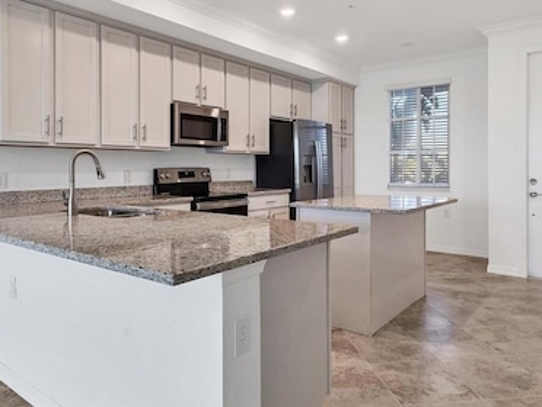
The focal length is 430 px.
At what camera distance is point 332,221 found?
3240 mm

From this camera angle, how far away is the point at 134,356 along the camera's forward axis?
5.22 feet

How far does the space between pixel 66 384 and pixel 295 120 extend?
3837mm

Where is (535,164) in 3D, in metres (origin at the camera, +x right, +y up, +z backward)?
(2.70, 0.41, -4.43)

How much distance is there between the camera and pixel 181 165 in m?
4.44

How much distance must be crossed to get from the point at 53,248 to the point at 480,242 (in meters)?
5.40

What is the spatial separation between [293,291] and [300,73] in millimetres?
4247

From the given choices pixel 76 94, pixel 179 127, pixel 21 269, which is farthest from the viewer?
pixel 179 127

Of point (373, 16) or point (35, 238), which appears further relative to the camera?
point (373, 16)

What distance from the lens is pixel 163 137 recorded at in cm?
389

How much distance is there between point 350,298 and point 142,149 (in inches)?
84.3

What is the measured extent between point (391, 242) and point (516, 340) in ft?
3.29

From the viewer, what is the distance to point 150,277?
1.11 m

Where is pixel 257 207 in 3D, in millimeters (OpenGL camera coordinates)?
(-156, -35, -4807)

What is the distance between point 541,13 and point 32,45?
178 inches

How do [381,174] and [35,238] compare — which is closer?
[35,238]

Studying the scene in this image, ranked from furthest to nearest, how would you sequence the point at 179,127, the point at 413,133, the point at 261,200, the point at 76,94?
the point at 413,133 > the point at 261,200 > the point at 179,127 > the point at 76,94

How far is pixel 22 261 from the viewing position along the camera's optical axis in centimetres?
209

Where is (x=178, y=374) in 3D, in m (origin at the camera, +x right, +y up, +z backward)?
(-0.30, -0.55, -1.45)

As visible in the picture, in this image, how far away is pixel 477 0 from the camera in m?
3.75

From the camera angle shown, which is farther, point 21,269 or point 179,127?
point 179,127

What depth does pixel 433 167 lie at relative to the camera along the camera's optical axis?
19.5 ft

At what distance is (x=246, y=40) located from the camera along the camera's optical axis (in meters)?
4.27
